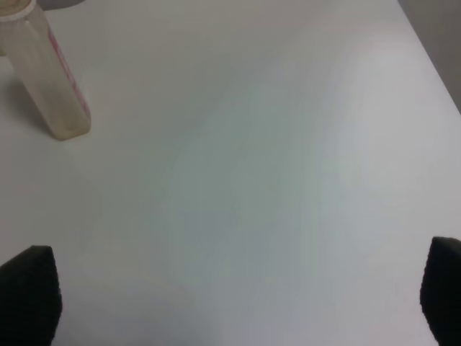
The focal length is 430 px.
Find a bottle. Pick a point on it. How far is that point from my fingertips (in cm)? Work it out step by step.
Where the fingertips would meet: at (245, 287), depth ≈ 12.0 cm
Bottle: at (54, 86), depth ≈ 38.3 cm
Ahead = object depth − fingertip depth = 38.3 − 12.0 = 26.3 cm
Right of the fingertips ≈ -15.7 cm
Down from the fingertips ≈ -10.8 cm
Straight-line distance = √(ahead² + right² + down²) = √(26.3² + (-15.7)² + (-10.8)²) = 32.5 cm
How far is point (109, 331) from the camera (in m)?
0.32
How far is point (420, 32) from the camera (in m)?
0.58
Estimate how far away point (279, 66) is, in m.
0.50
